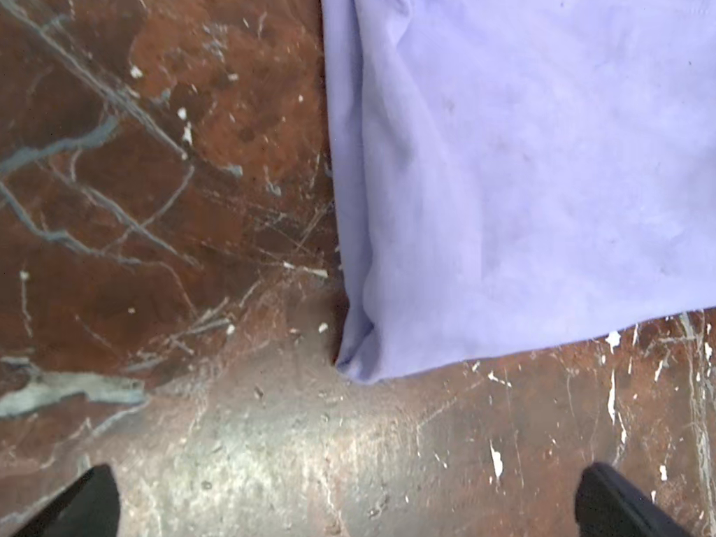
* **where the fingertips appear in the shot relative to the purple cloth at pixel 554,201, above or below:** below
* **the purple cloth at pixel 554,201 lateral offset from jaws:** 8.4 centimeters to the right
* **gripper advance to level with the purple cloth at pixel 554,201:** 10.8 centimeters
